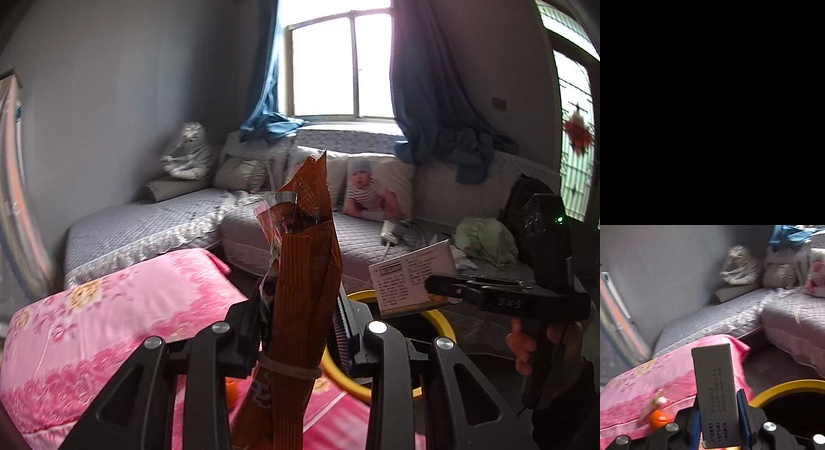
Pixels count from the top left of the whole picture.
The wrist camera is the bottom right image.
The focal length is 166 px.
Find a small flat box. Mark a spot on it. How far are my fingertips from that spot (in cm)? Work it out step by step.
Where the fingertips would meet: pixel (721, 400), depth ≈ 12.9 cm
Small flat box: pixel (717, 398), depth ≈ 9.5 cm
Forward = object depth - fingertip depth = 9.5 - 12.9 = -3.4 cm
Right of the fingertips ≈ -0.3 cm
Down from the fingertips ≈ -1.1 cm
Straight-line distance = √(forward² + right² + down²) = √((-3.4)² + (-0.3)² + (-1.1)²) = 3.6 cm
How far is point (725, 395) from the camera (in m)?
0.096
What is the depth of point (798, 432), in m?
0.361
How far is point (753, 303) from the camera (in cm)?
135.1
